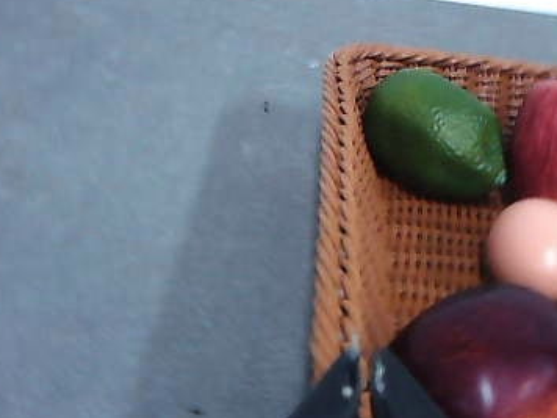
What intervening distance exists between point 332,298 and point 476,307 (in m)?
0.044

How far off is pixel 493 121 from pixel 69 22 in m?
0.341

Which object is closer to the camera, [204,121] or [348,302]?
[348,302]

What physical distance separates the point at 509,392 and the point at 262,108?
30.4 cm

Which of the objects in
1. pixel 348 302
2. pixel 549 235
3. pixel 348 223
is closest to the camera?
pixel 348 302

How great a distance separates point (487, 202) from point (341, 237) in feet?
0.511

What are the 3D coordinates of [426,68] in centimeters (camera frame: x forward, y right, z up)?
(40.0, 8.4, 8.1)

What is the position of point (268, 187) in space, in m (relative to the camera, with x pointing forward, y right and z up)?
(0.388, -0.005, 0.012)

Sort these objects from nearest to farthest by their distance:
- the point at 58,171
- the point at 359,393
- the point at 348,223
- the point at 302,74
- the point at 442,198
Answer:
1. the point at 359,393
2. the point at 348,223
3. the point at 442,198
4. the point at 58,171
5. the point at 302,74

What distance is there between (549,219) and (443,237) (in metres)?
0.064

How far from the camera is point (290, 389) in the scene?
0.274 m

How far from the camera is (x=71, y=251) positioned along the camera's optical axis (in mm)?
331

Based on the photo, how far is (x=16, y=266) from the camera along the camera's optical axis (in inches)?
12.62

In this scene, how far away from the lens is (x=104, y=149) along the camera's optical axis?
0.405 metres

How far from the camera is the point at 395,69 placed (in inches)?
15.75

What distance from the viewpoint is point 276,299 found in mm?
314

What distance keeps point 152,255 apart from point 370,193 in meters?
0.103

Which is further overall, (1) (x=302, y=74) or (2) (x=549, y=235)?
(1) (x=302, y=74)

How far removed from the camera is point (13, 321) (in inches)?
11.58

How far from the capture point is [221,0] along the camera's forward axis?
2.058 ft

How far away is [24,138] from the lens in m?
0.408

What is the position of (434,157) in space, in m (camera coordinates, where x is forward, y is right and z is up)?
(0.344, 0.077, 0.026)

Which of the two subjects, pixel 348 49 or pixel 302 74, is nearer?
pixel 348 49
